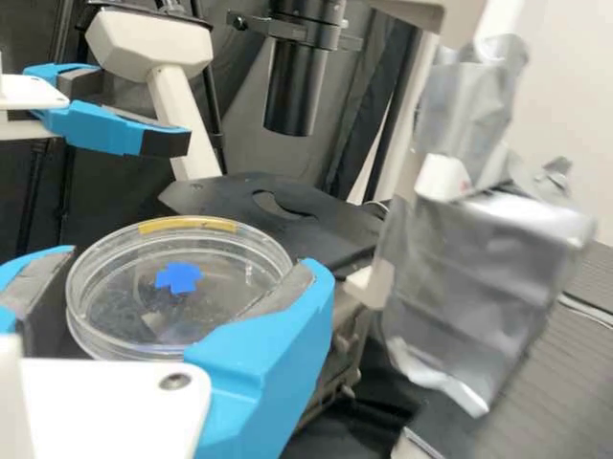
**How long is the black cylinder at pixel [299, 66] in reality, in cm? A rough figure will do. Answer in a sentence.**
End to end, the black cylinder at pixel [299, 66] spans about 7 cm.

**Width of the black cylinder at pixel [299, 66] please. (in cm) A rough figure will do. Answer in a sentence.**
In reality, the black cylinder at pixel [299, 66] is 4 cm wide.

